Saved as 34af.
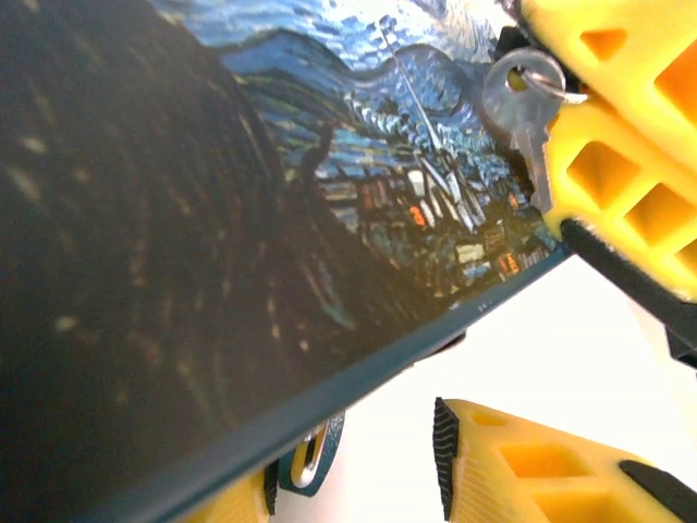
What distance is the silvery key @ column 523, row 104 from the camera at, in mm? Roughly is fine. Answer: 76
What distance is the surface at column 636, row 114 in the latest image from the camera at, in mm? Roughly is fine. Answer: 64
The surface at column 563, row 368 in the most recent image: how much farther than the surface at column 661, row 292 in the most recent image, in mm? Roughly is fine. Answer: 175
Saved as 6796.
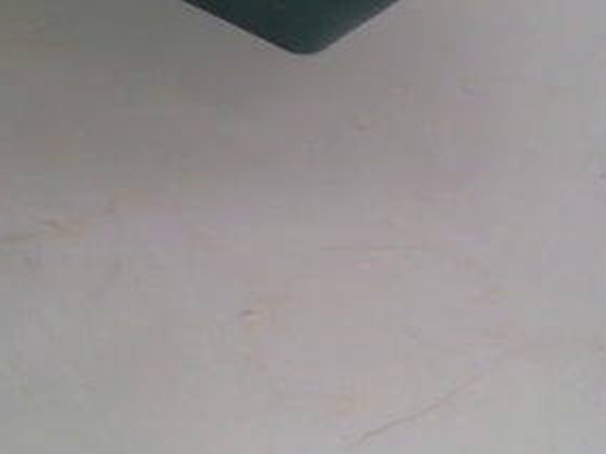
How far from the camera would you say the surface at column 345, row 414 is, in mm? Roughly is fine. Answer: 221
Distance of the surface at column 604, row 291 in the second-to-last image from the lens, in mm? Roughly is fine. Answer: 386
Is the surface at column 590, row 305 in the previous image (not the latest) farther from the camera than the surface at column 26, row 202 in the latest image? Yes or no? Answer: Yes
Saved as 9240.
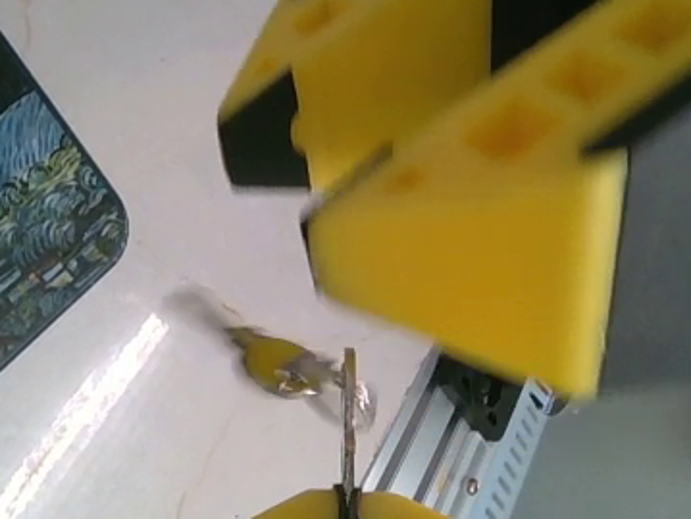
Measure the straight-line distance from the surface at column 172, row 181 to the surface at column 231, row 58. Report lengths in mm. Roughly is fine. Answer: 67
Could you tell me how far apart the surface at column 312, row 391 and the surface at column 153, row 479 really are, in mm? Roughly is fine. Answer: 88
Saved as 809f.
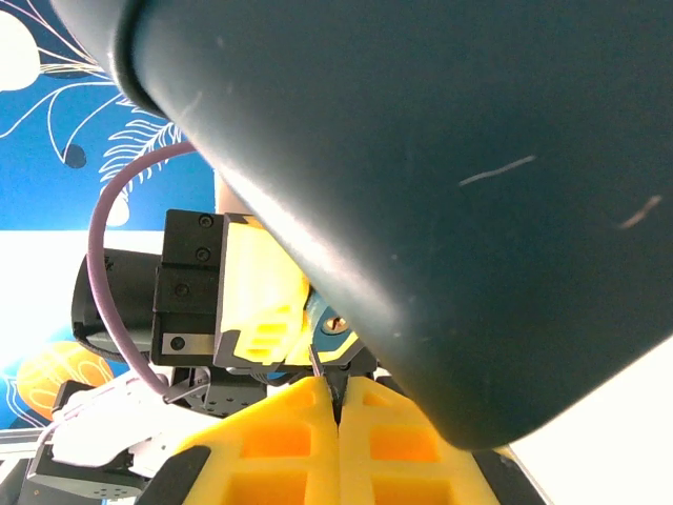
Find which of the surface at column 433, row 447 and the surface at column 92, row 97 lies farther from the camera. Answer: surface at column 92, row 97
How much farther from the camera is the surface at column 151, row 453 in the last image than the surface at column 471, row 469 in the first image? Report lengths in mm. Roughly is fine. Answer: 349
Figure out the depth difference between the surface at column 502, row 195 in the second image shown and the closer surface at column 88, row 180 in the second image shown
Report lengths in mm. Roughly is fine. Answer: 42
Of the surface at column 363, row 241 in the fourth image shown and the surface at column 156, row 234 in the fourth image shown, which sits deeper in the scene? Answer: surface at column 156, row 234 in the fourth image shown
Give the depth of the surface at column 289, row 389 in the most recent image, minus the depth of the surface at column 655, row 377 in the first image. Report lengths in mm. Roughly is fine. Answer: -303
